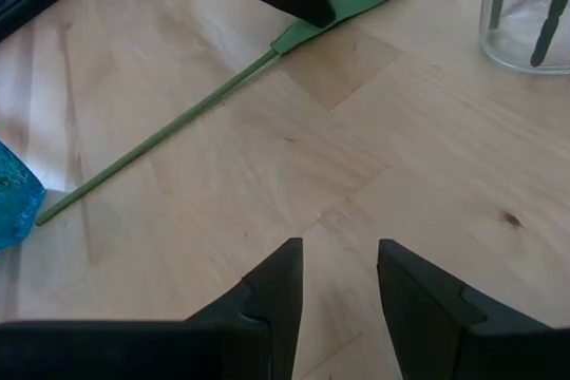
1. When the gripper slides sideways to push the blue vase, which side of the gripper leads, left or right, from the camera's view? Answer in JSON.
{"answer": "left"}
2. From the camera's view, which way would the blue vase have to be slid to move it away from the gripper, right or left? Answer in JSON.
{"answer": "left"}
